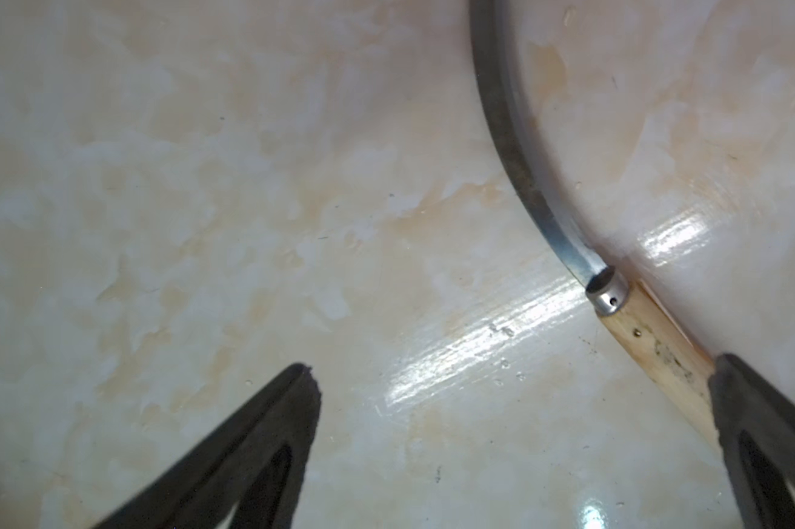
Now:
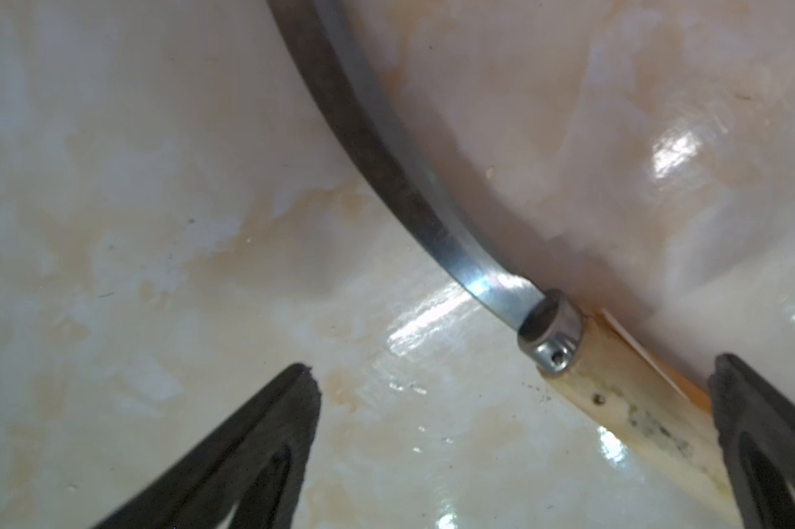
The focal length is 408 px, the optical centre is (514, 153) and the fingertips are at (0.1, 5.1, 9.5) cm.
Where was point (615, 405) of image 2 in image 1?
[647, 338]
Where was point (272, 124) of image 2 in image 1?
[456, 142]
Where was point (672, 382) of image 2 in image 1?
[684, 335]
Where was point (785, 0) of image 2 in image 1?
[757, 105]
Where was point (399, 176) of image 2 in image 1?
[529, 179]
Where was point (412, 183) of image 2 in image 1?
[537, 183]
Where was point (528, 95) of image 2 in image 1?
[607, 142]
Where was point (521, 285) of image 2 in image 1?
[592, 256]
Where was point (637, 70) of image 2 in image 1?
[671, 135]
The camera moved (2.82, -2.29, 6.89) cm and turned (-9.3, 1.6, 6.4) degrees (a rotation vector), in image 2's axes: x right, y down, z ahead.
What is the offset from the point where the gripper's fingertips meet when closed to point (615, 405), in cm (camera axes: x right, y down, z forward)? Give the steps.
Same point in image 1: (647, 338)
Lens distortion: small
Corrected for the turn = (647, 338) rotated by (9.3, -1.6, -6.4) degrees = (643, 248)
Disparity in y = 248 - 405 = -157 px
Pixels from centre = 248 - 153 = 95 px
Depth = (focal length · move down - pixels from centre · move ahead) / disparity = (408 · (-2.29) - 95 · 6.89) / (-157) = (-934.32 - 654.55) / (-157) = -1588.87 / (-157) = 10.1 cm
Right of the camera ≈ 2.5 cm
Down from the camera ≈ 5.8 cm
From the fingertips = (right, down, depth) - fingertips = (2.5, 5.8, 10.1) - (0.1, 5.1, 9.5) = (2.4, 0.7, 0.6) cm
Would the fingertips close on that exact spot? maybe
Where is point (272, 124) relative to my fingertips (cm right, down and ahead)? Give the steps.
Same point in image 1: (456, 142)
Lens distortion: small
Corrected for the turn = (456, 142) rotated by (9.3, -1.6, -6.4) degrees = (439, 82)
Disparity in x = 439 - 272 = 167 px
Pixels from centre = 439 - 514 = -75 px
Depth = (focal length · move right - pixels from centre · move ahead) / disparity = (408 · 2.82 - (-75) · 6.89) / 167 = (1150.56 - (-516.75)) / 167 = 1667.31 / 167 = 10.0 cm
Right of the camera = (x - centre x) · depth / focal length = (272 - 514) · 10.0 / 408 = -5.9 cm
Down from the camera = (y - centre y) · depth / focal length = (124 - 153) · 10.0 / 408 = -0.7 cm
From the fingertips = (right, down, depth) - fingertips = (-5.9, -0.7, 10.0) - (0.1, 5.1, 9.5) = (-6.0, -5.8, 0.5) cm
Would the fingertips close on that exact spot? no
